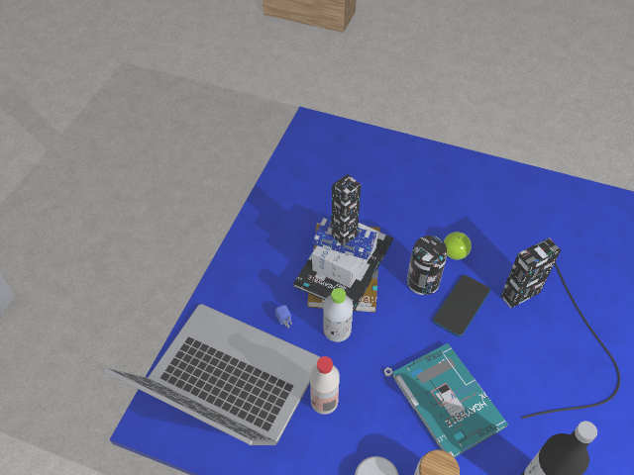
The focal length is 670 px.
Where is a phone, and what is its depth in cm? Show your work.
Position in the image: (462, 306)
Endpoints: (447, 296), (475, 314)
Span in the image = √((475 − 447)² + (314 − 296)²) = 33 px
Physical span ≈ 7.3 cm
Distance from the camera = focal length × physical span / span in the image = 670 × 7.3 / 33 = 148.2 cm
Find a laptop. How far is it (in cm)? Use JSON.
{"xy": [230, 376], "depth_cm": 143.7}
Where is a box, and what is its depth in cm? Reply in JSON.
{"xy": [530, 272], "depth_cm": 144.0}
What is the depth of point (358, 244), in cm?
149.6
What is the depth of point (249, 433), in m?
1.25
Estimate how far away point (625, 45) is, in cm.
353.7
